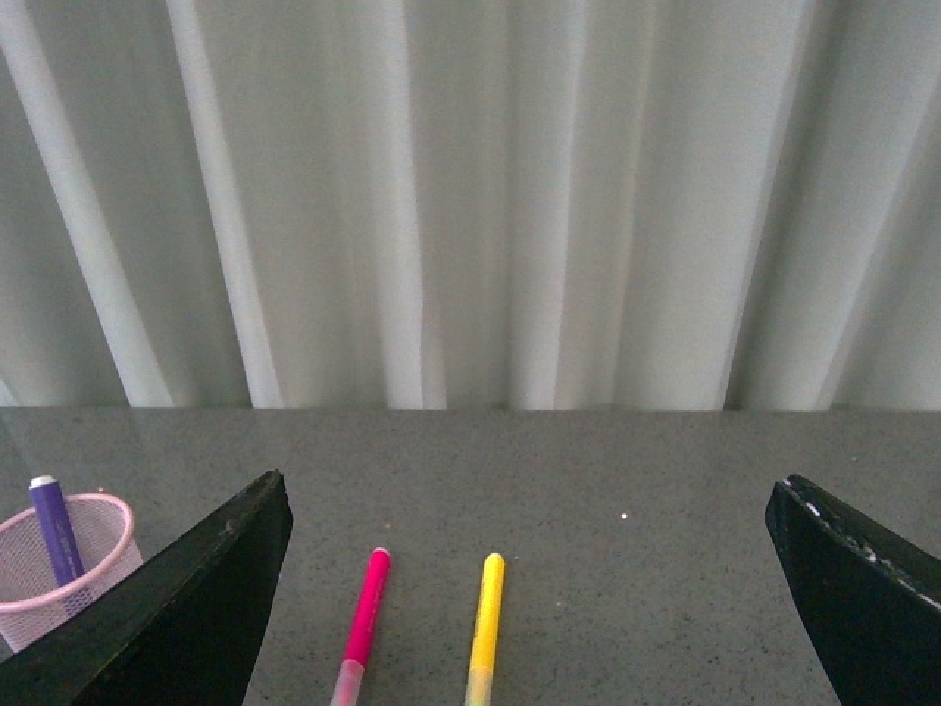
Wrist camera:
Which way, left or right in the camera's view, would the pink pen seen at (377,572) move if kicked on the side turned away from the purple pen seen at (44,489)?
left
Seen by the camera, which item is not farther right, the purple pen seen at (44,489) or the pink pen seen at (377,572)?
the purple pen
